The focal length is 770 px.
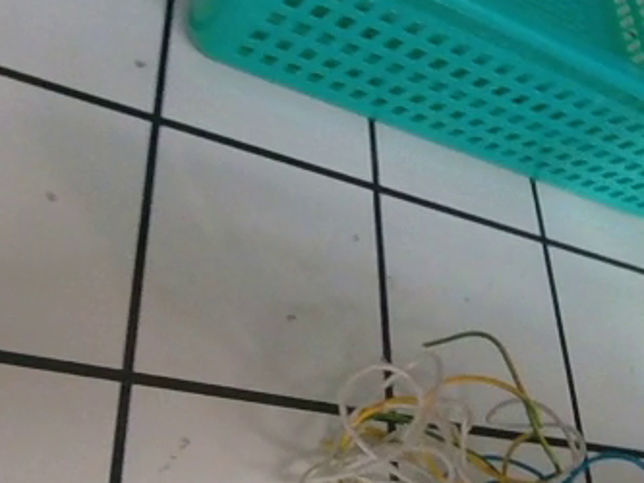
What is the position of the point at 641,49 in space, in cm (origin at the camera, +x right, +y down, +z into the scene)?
(20.0, -12.1, 47.2)

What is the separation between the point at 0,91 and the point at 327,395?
154 millimetres

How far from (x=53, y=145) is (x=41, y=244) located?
3.8cm

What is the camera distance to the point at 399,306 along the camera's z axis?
1.013 ft

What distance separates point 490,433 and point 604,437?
2.64 inches

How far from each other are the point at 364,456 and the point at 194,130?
13.6cm

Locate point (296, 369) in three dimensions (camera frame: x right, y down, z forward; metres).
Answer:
(-0.009, 0.045, 0.272)

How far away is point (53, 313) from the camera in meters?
0.23

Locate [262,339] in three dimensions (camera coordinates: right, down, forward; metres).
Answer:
(-0.021, 0.034, 0.270)

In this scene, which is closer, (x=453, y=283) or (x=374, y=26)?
(x=374, y=26)

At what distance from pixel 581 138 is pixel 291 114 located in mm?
129

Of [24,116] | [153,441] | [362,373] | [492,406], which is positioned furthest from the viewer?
[492,406]

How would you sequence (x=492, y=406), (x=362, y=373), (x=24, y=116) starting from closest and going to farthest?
1. (x=24, y=116)
2. (x=362, y=373)
3. (x=492, y=406)

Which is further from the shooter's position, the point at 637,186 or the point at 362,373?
the point at 637,186

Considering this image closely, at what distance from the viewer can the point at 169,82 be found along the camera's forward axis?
29.7 centimetres

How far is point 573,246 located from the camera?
38.7 centimetres

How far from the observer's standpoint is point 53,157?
25.7 cm

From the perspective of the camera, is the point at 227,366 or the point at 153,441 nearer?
the point at 153,441

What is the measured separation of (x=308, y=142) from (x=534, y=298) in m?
0.13

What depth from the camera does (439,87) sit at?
1.017 ft

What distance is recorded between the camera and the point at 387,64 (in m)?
0.29

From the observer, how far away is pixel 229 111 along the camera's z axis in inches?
12.07

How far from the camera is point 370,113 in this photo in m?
0.34
